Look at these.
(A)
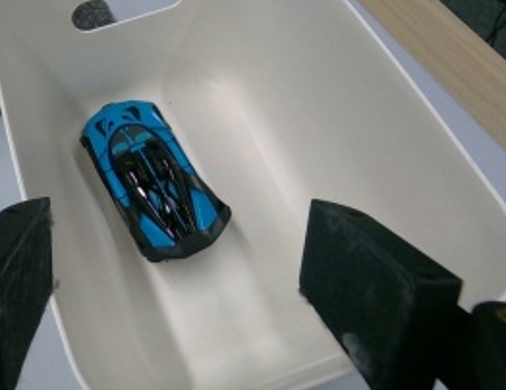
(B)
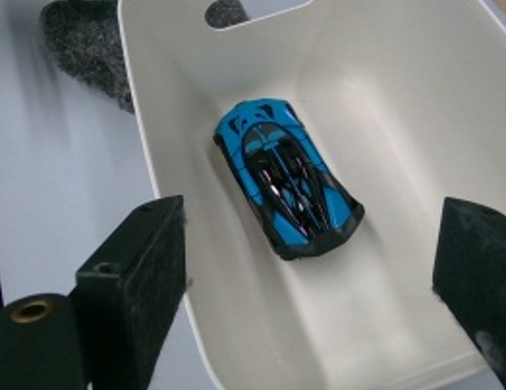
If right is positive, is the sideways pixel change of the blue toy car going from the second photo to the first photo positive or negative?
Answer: Negative.
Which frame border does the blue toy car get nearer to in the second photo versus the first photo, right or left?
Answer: Right.
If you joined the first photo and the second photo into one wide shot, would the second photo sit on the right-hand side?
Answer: No.
